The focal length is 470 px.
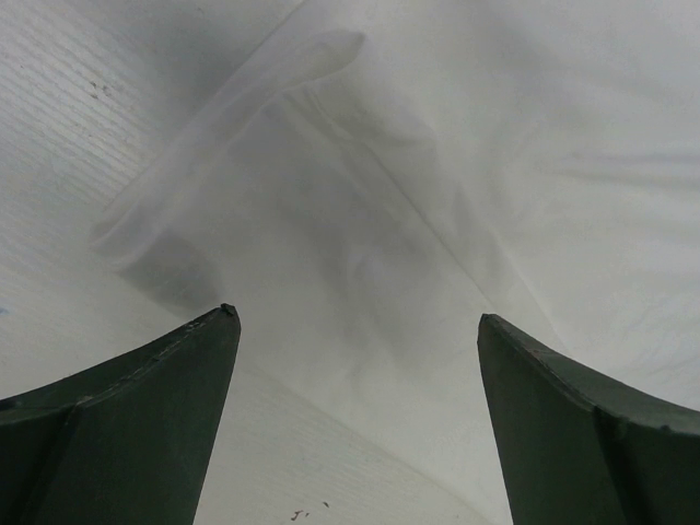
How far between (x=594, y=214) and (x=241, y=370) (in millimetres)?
157

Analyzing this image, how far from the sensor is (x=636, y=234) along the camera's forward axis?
7.75 inches

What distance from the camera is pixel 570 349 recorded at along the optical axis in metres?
0.22

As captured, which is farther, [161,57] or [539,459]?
[161,57]

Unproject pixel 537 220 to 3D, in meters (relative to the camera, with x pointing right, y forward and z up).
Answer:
(0.075, 0.184, 0.017)

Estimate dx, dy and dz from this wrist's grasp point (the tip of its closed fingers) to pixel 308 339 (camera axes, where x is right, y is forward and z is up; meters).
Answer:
(-0.018, 0.043, -0.012)

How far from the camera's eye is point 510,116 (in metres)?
0.16

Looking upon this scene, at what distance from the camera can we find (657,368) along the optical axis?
0.24 meters

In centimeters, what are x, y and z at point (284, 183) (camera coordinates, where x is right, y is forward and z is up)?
(-2.1, 15.9, 2.6)

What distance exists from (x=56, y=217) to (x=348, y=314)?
105mm

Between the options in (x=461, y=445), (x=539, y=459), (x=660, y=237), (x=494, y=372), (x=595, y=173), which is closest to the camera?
(x=539, y=459)

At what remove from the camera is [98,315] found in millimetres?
170

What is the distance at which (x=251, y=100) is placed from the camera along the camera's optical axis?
0.14 m

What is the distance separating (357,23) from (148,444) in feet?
0.40

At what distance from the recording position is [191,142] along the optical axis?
0.484 feet

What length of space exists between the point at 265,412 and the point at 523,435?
0.427 feet

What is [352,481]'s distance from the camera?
24.0 centimetres

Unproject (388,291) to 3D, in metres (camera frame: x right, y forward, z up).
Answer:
(0.016, 0.188, -0.012)

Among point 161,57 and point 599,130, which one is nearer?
point 161,57

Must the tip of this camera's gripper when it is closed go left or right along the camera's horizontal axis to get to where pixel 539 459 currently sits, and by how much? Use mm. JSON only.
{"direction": "right", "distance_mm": 37}

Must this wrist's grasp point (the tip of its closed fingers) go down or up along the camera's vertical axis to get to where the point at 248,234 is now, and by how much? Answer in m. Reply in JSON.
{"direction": "up", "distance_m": 0.028}

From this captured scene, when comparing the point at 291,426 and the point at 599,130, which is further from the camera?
the point at 291,426

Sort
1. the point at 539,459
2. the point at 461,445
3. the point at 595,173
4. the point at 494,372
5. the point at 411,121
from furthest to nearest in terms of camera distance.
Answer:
the point at 461,445
the point at 595,173
the point at 411,121
the point at 494,372
the point at 539,459

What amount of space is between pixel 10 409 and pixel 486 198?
5.99 inches

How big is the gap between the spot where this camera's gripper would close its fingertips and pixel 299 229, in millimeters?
41

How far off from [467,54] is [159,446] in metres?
0.14

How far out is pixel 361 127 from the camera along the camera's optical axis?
155 mm
